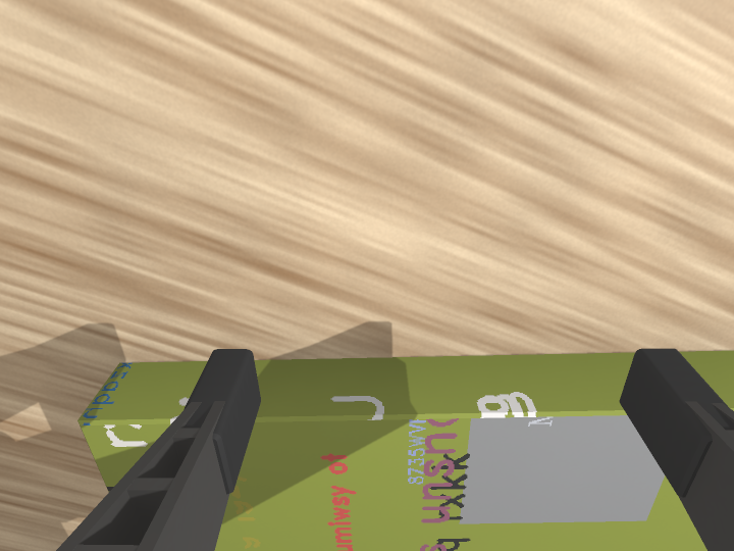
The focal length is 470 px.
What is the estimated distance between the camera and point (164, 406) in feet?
0.362

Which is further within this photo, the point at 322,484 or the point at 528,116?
the point at 322,484

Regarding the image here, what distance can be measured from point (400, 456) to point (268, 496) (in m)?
0.036

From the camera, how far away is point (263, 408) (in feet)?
0.358

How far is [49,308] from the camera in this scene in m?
0.118

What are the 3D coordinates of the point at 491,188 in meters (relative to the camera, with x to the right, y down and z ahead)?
(0.028, -0.019, 0.103)

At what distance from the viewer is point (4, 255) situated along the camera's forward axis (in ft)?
0.365

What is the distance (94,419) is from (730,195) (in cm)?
15.3

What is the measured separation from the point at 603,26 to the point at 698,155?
36mm

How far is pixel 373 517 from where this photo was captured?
0.403 feet

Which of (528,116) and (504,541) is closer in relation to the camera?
(528,116)

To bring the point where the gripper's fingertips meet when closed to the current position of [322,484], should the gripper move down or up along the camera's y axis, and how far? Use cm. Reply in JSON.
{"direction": "down", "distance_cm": 3.5}

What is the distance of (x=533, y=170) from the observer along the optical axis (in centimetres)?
10.2

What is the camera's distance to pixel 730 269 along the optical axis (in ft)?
0.371

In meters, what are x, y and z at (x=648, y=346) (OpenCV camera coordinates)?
(0.075, 0.019, 0.124)

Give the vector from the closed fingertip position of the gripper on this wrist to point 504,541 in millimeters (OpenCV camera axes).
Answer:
(25, 56, 49)

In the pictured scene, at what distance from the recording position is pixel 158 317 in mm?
120

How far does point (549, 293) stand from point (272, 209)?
71 millimetres

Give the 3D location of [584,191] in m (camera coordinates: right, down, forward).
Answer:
(0.049, -0.019, 0.104)

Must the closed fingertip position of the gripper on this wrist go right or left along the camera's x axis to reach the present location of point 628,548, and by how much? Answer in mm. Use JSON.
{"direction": "right", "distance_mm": 60}

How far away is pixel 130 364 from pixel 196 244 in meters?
0.041

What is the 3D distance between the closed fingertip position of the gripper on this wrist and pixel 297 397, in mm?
46

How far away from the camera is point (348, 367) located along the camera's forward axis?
4.77 inches

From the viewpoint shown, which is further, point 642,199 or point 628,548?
point 628,548

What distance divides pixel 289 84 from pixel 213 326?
0.063 meters
